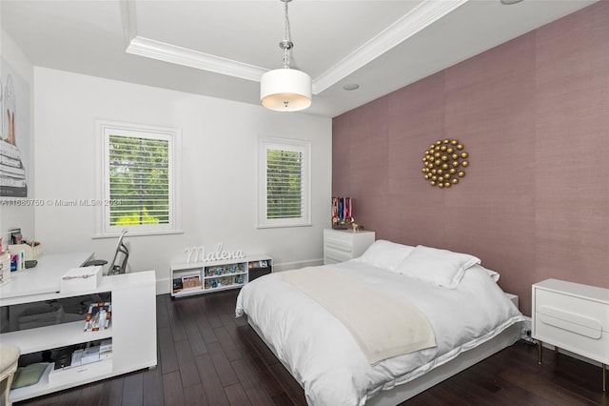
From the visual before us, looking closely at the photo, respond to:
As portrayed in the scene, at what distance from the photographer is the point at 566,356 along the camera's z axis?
7.90 ft

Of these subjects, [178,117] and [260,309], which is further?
[178,117]

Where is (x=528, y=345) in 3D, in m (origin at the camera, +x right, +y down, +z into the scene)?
(2.03, 1.29, 2.61)

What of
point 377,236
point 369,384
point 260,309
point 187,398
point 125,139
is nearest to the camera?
point 369,384

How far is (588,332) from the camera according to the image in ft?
6.75

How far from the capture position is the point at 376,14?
260 centimetres

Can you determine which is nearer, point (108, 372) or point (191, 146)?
point (108, 372)

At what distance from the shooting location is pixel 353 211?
4.89m

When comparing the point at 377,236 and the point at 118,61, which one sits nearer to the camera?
the point at 118,61

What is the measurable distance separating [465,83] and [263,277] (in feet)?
10.0

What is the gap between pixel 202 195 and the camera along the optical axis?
4.20 meters

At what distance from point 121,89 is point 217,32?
1698 millimetres

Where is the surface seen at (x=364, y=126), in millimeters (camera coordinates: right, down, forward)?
(965, -1224, 4602)

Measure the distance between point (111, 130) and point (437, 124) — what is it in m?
4.05

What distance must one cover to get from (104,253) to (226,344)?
2146mm

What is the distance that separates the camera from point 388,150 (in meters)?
4.18

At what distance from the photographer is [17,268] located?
2303 millimetres

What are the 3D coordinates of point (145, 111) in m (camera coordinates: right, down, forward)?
(-2.11, -1.20, 3.81)

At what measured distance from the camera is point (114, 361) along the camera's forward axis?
85.0 inches

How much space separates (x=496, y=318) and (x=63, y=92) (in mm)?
5024

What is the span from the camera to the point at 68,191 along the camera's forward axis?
3418mm

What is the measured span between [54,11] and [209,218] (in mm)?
2691

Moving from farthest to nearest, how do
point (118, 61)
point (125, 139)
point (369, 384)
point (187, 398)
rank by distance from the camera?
point (125, 139)
point (118, 61)
point (187, 398)
point (369, 384)
